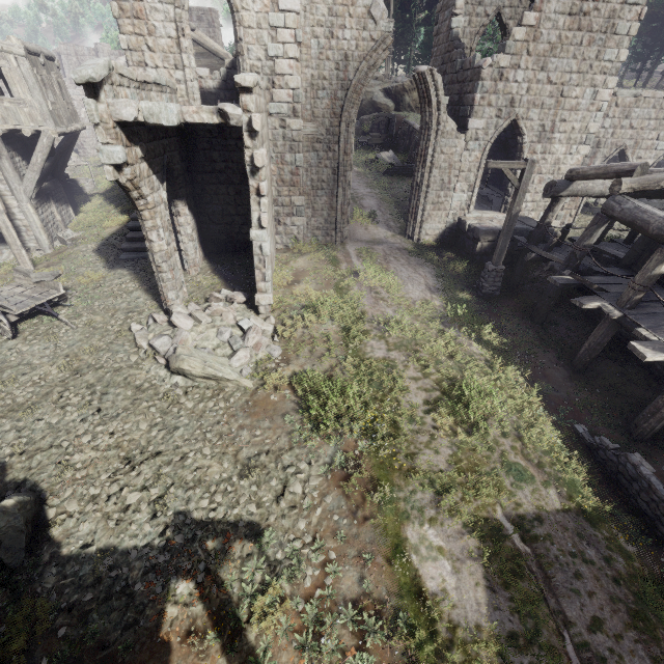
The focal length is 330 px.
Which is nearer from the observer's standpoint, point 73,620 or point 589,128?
point 73,620

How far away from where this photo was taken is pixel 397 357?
1003 cm

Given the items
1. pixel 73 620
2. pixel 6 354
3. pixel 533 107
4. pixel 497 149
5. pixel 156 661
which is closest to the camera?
pixel 156 661

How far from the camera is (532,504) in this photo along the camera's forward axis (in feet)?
22.3

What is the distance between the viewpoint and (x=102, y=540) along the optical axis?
6.14 metres

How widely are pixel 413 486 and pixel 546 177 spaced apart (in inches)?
631

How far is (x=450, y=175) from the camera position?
15.2m

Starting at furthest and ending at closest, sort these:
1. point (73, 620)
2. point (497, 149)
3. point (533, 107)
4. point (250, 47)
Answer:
point (497, 149), point (533, 107), point (250, 47), point (73, 620)

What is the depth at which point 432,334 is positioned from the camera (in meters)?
11.0

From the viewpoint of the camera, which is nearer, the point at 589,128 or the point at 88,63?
the point at 88,63

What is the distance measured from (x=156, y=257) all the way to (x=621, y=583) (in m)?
13.3

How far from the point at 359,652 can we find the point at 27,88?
21.3 m

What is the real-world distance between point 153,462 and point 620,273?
1414 cm

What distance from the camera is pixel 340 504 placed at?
676 centimetres

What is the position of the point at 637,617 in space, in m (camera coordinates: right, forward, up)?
(4.98, 5.41, -4.66)

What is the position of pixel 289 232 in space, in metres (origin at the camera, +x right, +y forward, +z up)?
(-1.93, 15.26, 4.55)

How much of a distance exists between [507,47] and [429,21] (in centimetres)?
4699

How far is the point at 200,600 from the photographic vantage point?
5.48 m

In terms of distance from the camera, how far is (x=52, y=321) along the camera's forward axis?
11.5 m

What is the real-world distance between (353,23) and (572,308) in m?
13.2

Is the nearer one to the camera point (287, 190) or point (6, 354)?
point (6, 354)

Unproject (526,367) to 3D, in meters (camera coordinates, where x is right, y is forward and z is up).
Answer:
(5.81, 9.91, -1.07)

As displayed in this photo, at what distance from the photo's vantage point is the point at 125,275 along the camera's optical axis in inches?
552
